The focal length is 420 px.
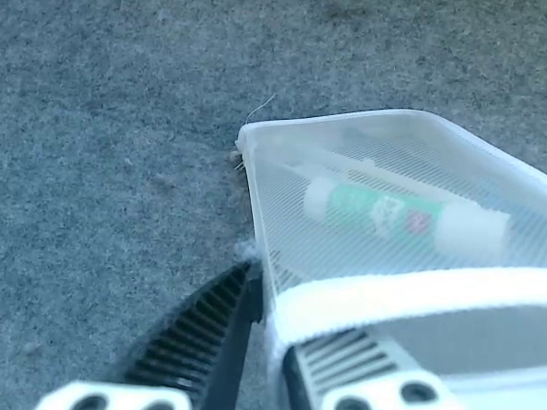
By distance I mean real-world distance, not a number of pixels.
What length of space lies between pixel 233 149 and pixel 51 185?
0.134 m

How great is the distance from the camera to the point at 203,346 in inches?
3.68

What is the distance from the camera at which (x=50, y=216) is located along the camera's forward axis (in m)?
0.300

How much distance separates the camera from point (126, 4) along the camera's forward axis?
0.334 meters

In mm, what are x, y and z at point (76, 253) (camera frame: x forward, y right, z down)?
(294, -138, 34)

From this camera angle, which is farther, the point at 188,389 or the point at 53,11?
the point at 53,11

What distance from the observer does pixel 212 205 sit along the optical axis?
296 millimetres

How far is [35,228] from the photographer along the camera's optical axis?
0.982ft

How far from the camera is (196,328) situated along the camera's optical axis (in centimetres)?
9.9

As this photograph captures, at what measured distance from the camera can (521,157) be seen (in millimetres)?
289

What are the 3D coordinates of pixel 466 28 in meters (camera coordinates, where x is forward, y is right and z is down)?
(0.313, 0.144, -0.133)

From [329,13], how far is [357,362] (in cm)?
29.8

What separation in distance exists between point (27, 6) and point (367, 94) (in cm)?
27.9

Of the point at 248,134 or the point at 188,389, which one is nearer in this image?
the point at 188,389

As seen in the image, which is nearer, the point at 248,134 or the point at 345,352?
the point at 345,352

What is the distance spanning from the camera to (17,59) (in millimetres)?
329

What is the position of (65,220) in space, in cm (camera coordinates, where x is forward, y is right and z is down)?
(29.9, -14.8, 1.1)

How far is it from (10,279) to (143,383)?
26.4 centimetres

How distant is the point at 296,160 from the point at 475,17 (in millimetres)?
181

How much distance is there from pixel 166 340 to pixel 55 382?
0.235 meters

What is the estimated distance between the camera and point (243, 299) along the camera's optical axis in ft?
0.376
